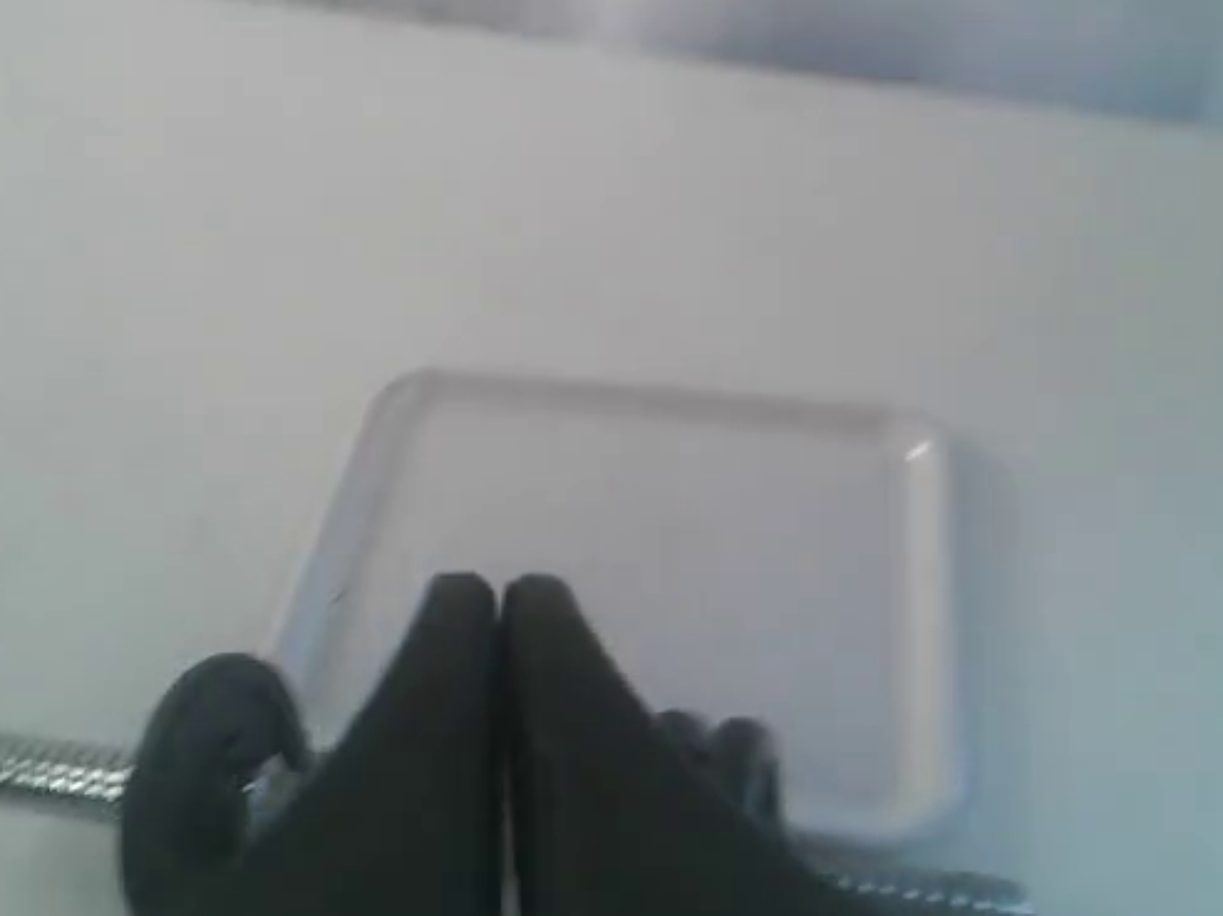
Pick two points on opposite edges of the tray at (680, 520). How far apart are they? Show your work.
Actual span ≈ 26.6 cm
Edge pixels: (320, 528), (955, 641)
Span in pixels = √((955 - 320)² + (641 - 528)²) = 645 px
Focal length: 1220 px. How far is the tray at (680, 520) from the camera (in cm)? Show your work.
Distance from the camera = focal length × actual span / span in pixels = 1220 × 26.6 / 645 = 50.3 cm
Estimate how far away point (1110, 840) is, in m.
0.425
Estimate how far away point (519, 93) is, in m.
0.761
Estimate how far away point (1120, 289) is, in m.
0.601
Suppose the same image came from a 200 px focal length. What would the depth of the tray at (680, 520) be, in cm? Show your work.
Distance from the camera = focal length × actual span / span in pixels = 200 × 26.6 / 645 = 8.2 cm
